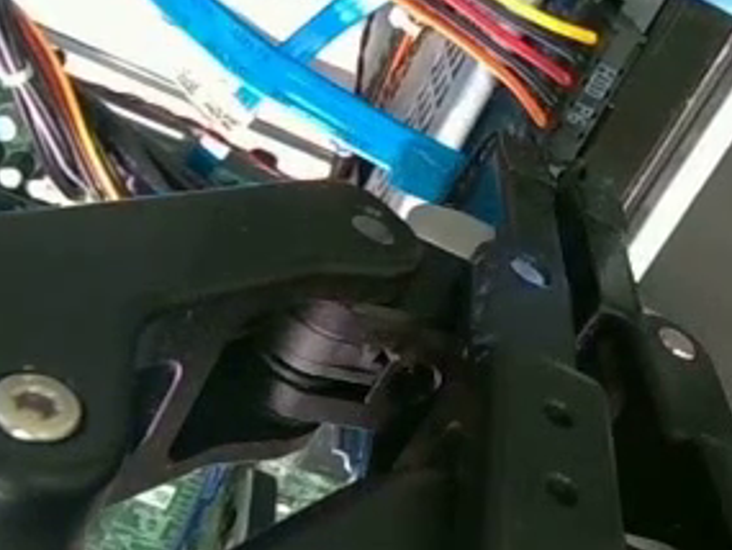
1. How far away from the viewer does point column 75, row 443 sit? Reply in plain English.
From where the picture was taken, point column 75, row 443 is about 2.9in away.
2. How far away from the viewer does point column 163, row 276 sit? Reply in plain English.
From where the picture was taken, point column 163, row 276 is about 3.6in away.
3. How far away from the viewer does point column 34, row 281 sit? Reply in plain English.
From where the picture was taken, point column 34, row 281 is about 3.4in away.
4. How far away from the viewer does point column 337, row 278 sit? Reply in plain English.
From where the picture was taken, point column 337, row 278 is about 4.2in away.
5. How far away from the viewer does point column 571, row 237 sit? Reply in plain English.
From where the picture was taken, point column 571, row 237 is about 5.6in away.
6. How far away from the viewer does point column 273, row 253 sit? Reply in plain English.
From where the picture was taken, point column 273, row 253 is about 4.0in away.
